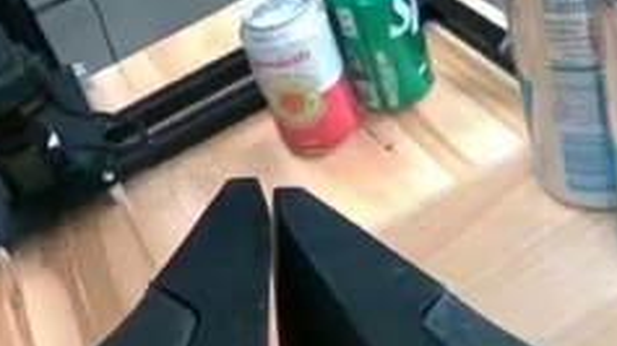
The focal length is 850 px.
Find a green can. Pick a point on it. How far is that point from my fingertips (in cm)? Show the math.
Where the fingertips would meet: at (288, 211), depth ~ 10.9 cm
Green can: at (383, 40), depth ~ 61.8 cm
Ahead = object depth - fingertip depth = 61.8 - 10.9 = 50.9 cm
Right of the fingertips ~ 11.9 cm
Down from the fingertips ~ -3.9 cm
Straight-line distance = sqrt(ahead**2 + right**2 + down**2) = sqrt(50.9**2 + 11.9**2 + (-3.9)**2) = 52.4 cm
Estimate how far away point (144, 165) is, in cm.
71.4
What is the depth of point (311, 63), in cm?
60.9
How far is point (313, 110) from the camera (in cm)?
62.9
